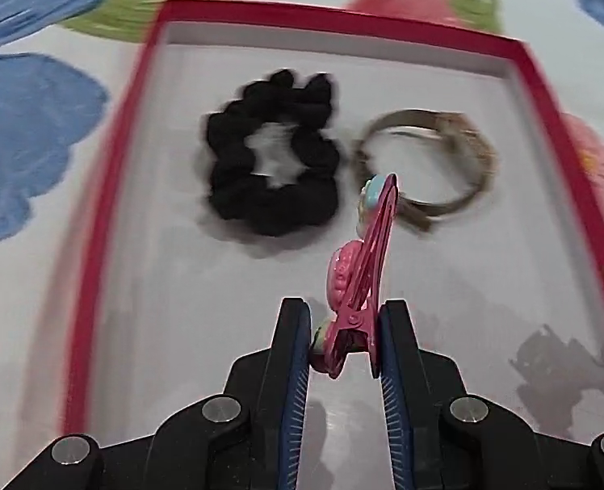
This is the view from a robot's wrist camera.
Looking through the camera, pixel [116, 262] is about 0.175 metres away.
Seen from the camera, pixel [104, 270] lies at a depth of 0.168 metres.
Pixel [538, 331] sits 0.194 metres from the camera.
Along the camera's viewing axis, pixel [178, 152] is 0.208 metres out.
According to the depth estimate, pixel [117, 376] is 0.159 metres from the camera.
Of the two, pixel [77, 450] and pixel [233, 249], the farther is pixel [233, 249].
